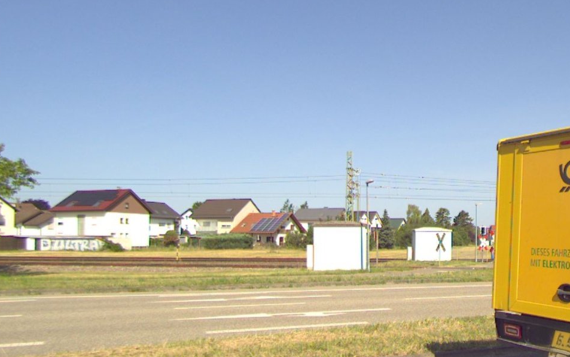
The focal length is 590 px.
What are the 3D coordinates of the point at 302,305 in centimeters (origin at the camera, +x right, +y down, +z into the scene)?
(42, 278, 1337)

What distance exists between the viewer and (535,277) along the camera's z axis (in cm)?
312

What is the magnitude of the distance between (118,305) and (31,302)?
2.58 metres

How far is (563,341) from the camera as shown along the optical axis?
118 inches

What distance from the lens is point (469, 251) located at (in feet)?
12.0

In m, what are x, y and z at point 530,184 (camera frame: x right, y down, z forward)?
(1.39, 0.03, 3.18)

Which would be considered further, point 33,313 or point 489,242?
point 33,313

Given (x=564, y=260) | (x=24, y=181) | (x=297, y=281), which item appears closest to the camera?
(x=564, y=260)

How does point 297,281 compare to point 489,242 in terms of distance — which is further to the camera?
point 297,281

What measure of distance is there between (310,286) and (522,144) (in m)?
16.0

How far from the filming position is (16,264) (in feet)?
141

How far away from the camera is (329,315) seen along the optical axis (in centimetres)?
1191

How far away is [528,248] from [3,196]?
3253cm

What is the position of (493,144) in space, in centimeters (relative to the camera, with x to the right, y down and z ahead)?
(129, -21, 352)

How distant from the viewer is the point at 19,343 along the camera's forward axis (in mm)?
9242

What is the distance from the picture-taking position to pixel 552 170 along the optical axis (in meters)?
3.08

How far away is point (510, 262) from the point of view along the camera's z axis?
3.31 metres

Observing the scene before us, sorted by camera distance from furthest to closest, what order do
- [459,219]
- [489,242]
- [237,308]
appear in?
[237,308], [459,219], [489,242]

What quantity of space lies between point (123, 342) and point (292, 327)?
248 centimetres

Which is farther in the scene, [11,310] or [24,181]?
[24,181]

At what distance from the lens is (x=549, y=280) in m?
3.03

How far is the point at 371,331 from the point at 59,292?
39.6 ft

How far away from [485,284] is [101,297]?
46.7 ft
